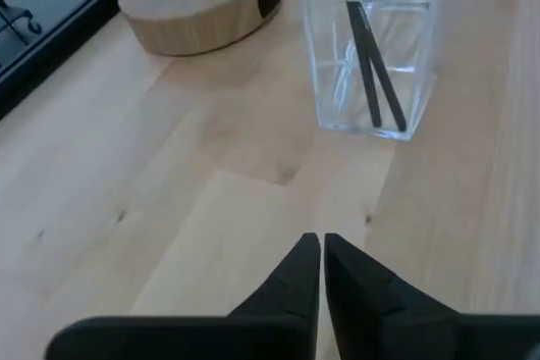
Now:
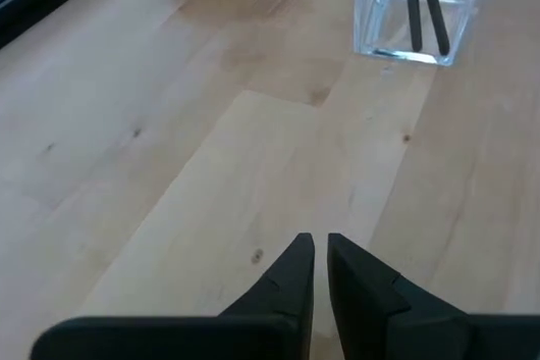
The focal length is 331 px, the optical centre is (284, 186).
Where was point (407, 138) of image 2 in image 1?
[368, 219]
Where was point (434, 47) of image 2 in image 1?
[392, 122]
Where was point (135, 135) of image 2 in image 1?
[118, 220]
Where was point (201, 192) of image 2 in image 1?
[181, 280]
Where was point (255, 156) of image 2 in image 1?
[229, 241]
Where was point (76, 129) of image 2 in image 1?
[64, 214]
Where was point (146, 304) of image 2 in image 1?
out of view
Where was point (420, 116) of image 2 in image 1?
[380, 195]
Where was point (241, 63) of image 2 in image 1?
[216, 140]
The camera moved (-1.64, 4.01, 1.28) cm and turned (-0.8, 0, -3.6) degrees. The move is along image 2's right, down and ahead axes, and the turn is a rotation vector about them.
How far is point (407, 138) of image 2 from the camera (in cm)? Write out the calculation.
In image 1: (368, 219)
Lens distortion: small
Without the rotation = (368, 219) rotated by (0.8, 0, 3.6) degrees = (366, 220)
Parallax in y = 220 − 138 = 82 px
Pixels from centre = 220 − 186 = 34 px
Depth = (focal length × move down − pixels from centre × move ahead) ÷ parallax = (331 × 4.01 − 34 × 1.28) ÷ 82 = (1327.31 − 43.52) ÷ 82 = 1283.79 ÷ 82 = 15.7 cm
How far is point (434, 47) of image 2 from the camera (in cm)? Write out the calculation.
In image 1: (392, 122)
Lens distortion: small
Without the rotation = (392, 122) rotated by (0.8, 0, 3.6) degrees = (396, 124)
Parallax in y = 124 − 47 = 77 px
Pixels from centre = 124 − 186 = -62 px
Depth = (focal length × move down − pixels from centre × move ahead) ÷ parallax = (331 × 4.01 − (-62) × 1.28) ÷ 77 = (1327.31 − (-79.36)) ÷ 77 = 1406.67 ÷ 77 = 18.3 cm
